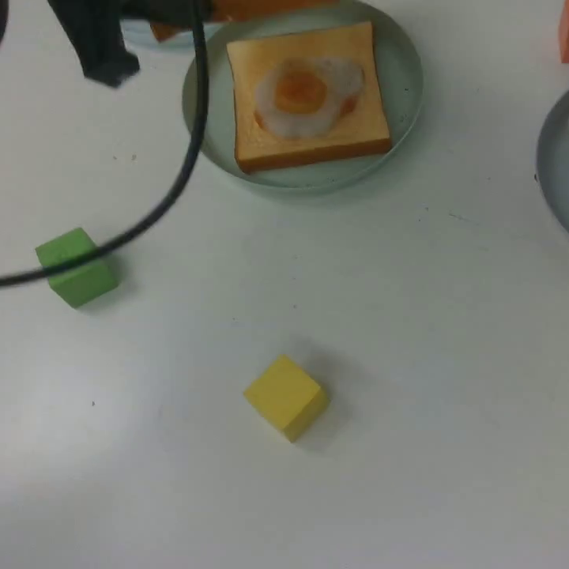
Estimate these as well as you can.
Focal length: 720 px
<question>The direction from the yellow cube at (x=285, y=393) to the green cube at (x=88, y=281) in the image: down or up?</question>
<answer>up</answer>
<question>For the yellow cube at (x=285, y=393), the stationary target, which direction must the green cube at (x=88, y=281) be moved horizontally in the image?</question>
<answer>right</answer>
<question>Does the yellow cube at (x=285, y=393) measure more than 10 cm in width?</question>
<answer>no</answer>
